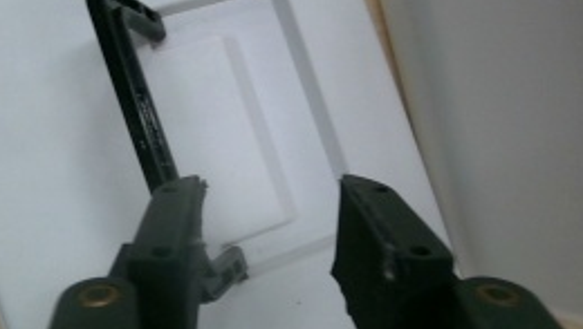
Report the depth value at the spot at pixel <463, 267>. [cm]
Roughly 22.3 centimetres
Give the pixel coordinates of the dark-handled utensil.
The camera can't see the dark-handled utensil from here.
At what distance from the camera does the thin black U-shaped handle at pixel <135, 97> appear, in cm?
Roughly 14.4 centimetres
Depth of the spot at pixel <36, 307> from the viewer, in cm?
Roughly 16.0 centimetres
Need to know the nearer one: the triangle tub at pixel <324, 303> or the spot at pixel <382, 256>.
I don't see any triangle tub in this image.
